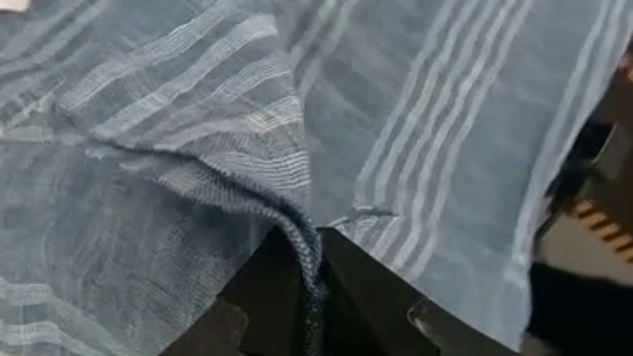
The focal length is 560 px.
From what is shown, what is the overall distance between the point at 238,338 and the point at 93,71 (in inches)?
11.43

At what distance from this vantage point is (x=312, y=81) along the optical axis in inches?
15.89

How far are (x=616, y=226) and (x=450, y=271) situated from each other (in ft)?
4.69

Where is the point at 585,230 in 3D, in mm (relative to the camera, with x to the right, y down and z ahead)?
(728, 141, 1603)

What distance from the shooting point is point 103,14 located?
0.32 metres

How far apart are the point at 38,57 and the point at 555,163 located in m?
0.41

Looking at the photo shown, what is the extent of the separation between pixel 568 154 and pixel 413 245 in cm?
17.1

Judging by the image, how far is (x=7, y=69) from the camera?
1.018 feet

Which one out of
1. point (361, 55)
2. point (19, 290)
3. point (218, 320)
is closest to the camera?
point (218, 320)

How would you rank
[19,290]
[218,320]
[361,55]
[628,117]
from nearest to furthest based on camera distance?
1. [218,320]
2. [19,290]
3. [361,55]
4. [628,117]

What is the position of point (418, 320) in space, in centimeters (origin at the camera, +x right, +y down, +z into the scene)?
(1.2, 1.7, 7.0)

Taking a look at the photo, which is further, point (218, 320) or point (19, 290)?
point (19, 290)

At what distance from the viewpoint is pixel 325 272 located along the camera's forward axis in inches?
3.48

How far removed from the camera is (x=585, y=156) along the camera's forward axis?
18.62 inches

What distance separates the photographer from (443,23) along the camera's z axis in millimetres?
454

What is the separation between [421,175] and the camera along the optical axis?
0.44 metres

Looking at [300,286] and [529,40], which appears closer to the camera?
[300,286]

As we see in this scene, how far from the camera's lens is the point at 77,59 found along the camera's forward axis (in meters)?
0.32

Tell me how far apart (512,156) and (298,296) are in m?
0.44

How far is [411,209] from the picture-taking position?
42.5 cm

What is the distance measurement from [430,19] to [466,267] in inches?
7.67

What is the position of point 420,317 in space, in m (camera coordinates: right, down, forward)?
(0.013, 0.017, 0.071)

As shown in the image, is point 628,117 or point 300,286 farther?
point 628,117
